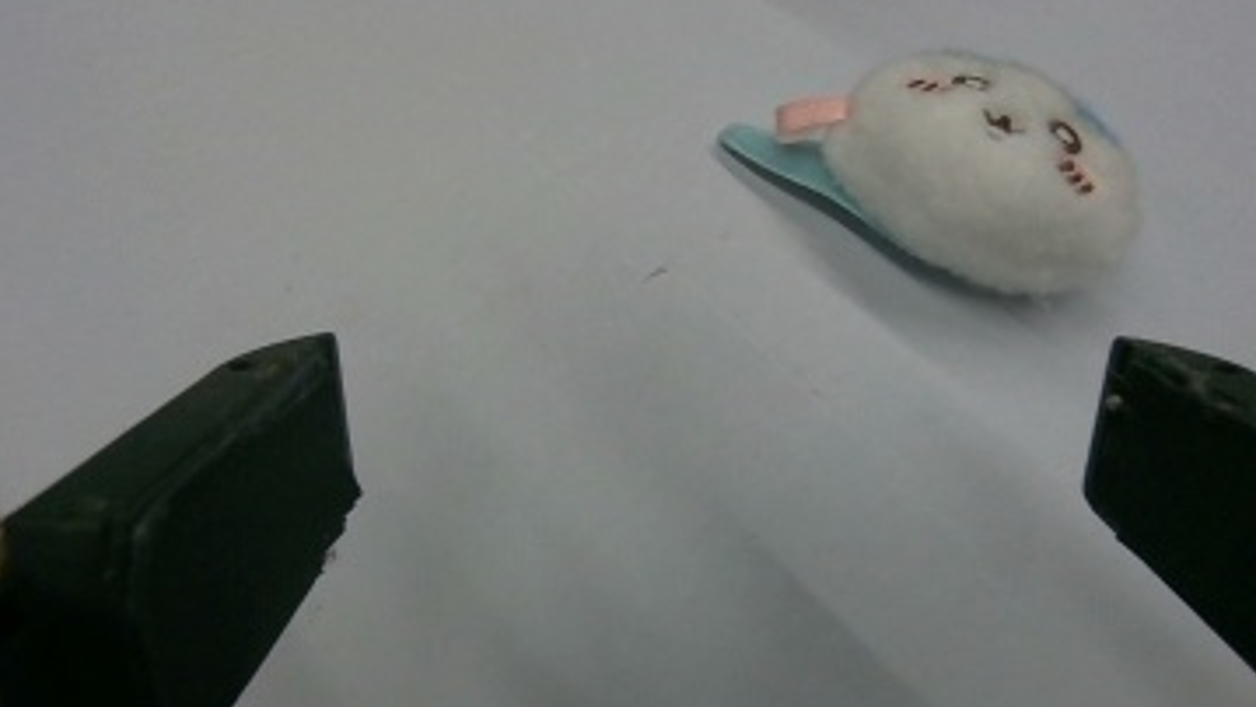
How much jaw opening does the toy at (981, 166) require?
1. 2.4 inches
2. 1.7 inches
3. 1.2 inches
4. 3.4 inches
1. 2.4 inches
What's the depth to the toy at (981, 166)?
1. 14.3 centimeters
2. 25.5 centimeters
1. 14.3 centimeters
